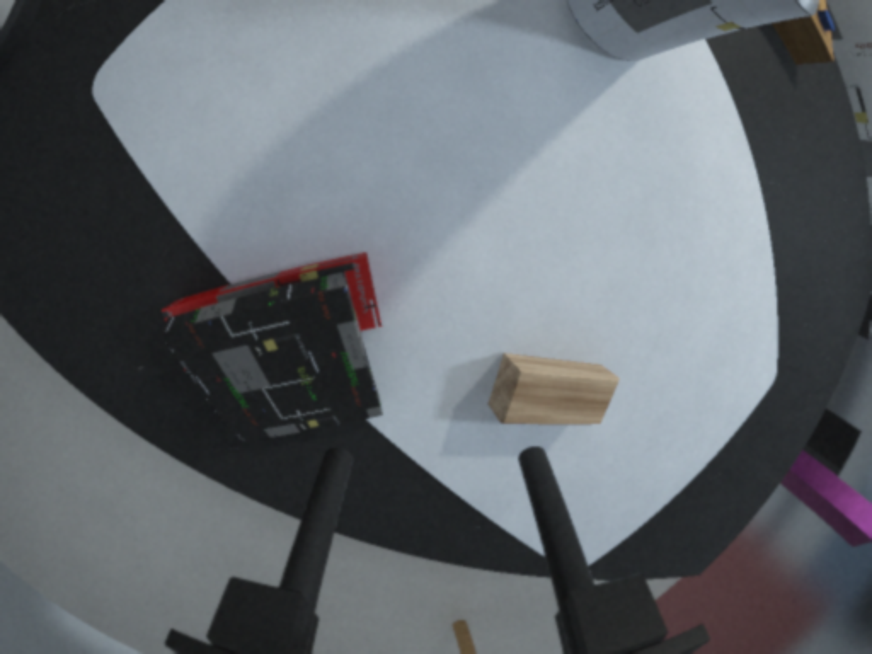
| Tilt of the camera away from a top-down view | 23 deg |
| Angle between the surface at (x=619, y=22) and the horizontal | 90 deg |
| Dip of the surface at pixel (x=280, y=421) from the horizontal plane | 20 deg |
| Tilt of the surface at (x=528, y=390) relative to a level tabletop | 0 deg |
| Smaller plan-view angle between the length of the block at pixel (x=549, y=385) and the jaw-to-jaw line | 13 deg |
